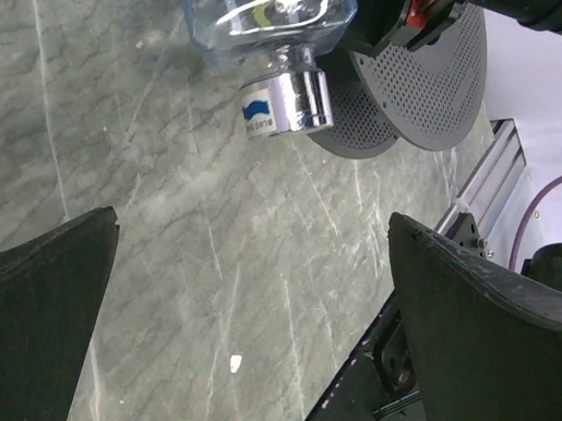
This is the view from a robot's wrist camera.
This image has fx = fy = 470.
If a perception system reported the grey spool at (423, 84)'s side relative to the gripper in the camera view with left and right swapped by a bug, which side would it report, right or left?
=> Left.
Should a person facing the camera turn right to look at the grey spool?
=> No.
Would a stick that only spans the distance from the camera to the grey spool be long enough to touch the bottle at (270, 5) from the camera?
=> Yes.
